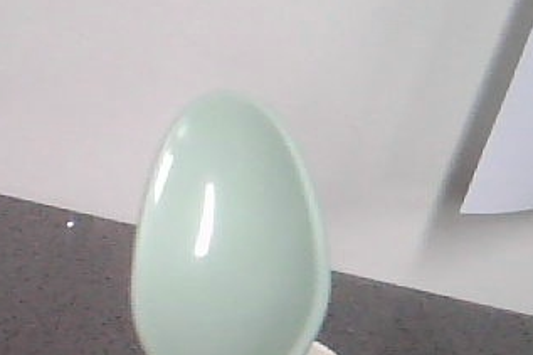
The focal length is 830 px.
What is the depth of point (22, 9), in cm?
58.5
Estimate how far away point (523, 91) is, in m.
0.507
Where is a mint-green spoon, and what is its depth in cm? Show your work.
Location: (231, 268)
Endpoints: (145, 351), (305, 351)
Size in pixels = 305 - 145 = 160 px
Physical size ≈ 2.3 cm
Depth = focal length × physical size / size in pixels = 830 × 2.3 / 160 = 11.9 cm
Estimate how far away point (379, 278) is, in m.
0.676
